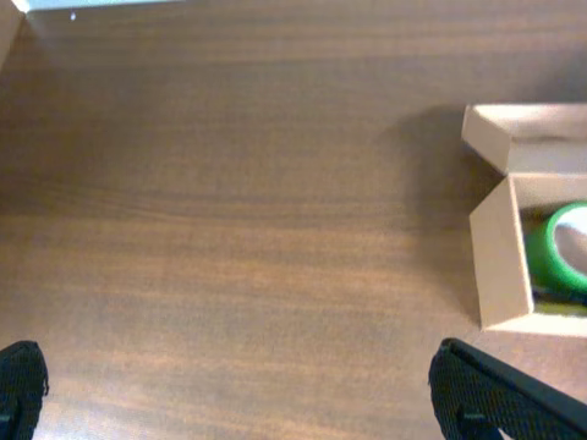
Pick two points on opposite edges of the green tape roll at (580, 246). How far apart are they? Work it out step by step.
Actual span ≈ 9.2 cm
Opposite edges: (580, 203), (580, 292)
Apparent span = 292 - 203 = 89 px
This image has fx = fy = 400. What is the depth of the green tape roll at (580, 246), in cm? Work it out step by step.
Distance from the camera = focal length · actual span / apparent span = 400 · 9.2 / 89 = 41.3 cm
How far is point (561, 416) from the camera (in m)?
0.059
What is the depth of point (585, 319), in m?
0.324
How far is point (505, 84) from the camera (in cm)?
53.0
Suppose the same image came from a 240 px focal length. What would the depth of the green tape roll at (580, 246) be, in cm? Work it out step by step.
Distance from the camera = focal length · actual span / apparent span = 240 · 9.2 / 89 = 24.8 cm
